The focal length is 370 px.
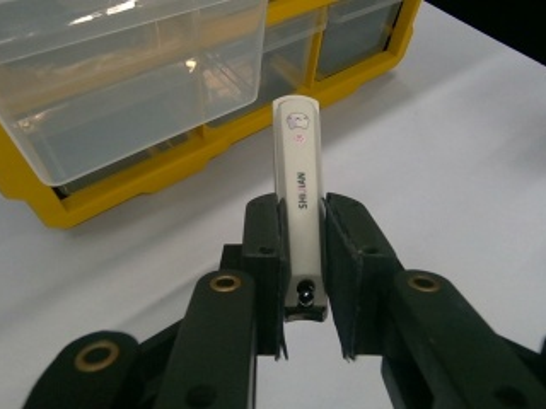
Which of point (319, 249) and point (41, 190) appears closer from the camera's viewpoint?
point (319, 249)

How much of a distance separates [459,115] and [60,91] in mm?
385

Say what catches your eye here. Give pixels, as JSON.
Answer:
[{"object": "clear plastic drawer", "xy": [115, 77]}]

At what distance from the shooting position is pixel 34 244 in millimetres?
271

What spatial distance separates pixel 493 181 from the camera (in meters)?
0.344

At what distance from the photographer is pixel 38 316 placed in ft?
0.793

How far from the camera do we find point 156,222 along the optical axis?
0.291 metres

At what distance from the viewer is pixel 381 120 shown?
384mm

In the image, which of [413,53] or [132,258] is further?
[413,53]

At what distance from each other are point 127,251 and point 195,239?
0.051 meters

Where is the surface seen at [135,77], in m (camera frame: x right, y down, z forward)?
(-0.057, -0.053, 0.151)

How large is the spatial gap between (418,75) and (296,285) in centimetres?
41.6

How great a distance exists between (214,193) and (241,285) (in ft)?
0.819

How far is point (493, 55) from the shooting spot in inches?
18.45

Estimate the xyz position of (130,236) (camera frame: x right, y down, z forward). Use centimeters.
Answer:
(-11.0, 2.4, 28.2)

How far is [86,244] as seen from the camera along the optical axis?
27.5 centimetres

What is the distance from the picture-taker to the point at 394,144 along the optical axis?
0.364m

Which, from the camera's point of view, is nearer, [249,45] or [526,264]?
[249,45]
